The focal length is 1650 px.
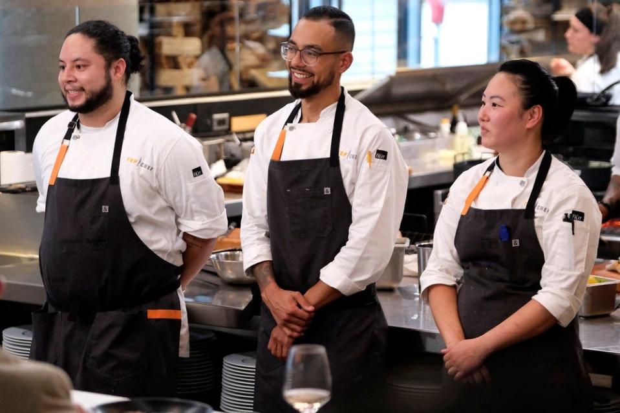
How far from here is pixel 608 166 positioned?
338 inches

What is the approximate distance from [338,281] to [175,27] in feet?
13.5

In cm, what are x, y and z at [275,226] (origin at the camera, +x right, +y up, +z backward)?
(-10, -6, -494)

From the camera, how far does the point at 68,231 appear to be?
4977 mm

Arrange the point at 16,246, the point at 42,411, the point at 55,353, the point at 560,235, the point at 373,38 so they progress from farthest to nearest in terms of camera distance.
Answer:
the point at 373,38
the point at 16,246
the point at 55,353
the point at 560,235
the point at 42,411

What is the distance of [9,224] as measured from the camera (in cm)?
667

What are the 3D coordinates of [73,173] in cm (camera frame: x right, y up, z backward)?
(-72, 10, -501)

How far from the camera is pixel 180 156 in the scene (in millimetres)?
5025

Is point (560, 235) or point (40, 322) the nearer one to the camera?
point (560, 235)

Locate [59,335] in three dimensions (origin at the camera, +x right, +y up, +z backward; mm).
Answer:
(-762, -393, -5037)

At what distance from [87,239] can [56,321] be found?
298 mm

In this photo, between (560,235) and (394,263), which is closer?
(560,235)

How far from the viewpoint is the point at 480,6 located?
11560 millimetres

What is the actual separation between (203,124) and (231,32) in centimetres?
60

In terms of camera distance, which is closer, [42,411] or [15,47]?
[42,411]

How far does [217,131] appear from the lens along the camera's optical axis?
29.4 feet

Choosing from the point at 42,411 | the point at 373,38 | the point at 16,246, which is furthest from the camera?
the point at 373,38

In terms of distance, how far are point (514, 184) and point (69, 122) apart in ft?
5.00

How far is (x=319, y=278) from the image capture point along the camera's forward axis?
190 inches

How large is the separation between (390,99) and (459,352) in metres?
6.76

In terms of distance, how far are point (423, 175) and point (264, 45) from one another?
1.22 m

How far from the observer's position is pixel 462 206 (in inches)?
181

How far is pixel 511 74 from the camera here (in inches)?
175
